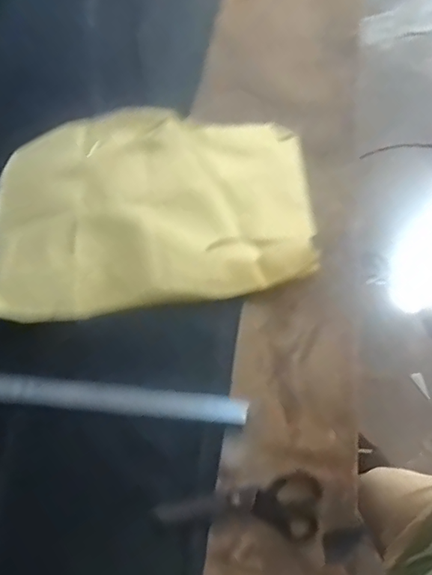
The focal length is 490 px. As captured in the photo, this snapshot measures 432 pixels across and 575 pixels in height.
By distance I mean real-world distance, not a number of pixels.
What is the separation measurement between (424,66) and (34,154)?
1858mm

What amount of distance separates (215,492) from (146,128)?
2.005 feet

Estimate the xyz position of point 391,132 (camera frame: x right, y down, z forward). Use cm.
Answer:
(76.8, -67.6, 213.9)

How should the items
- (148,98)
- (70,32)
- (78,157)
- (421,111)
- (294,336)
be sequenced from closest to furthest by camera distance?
(294,336), (78,157), (148,98), (70,32), (421,111)

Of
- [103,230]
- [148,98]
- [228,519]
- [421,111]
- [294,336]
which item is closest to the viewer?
[228,519]

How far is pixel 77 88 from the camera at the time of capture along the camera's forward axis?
106.0 centimetres

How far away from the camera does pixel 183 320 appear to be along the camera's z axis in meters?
0.721

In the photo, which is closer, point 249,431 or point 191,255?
point 249,431

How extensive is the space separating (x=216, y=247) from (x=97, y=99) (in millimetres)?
497

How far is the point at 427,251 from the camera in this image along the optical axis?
1.787 meters

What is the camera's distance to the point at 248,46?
38.45 inches

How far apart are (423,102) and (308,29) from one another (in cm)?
132.5

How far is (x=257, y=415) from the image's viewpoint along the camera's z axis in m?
0.619

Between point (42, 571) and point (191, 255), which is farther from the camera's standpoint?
point (191, 255)

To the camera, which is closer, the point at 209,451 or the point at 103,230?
the point at 209,451

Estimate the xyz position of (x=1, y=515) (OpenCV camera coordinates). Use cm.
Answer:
(-27.1, 28.8, 61.2)

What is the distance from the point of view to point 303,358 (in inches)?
25.98

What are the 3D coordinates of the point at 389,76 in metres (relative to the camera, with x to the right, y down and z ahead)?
(0.755, -0.913, 2.136)

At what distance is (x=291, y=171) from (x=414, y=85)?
1642mm

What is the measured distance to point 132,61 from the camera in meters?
1.034

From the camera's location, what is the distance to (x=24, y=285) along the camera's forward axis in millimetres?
730

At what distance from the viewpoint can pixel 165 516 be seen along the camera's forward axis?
57.2 centimetres

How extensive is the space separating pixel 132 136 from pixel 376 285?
46.93 inches
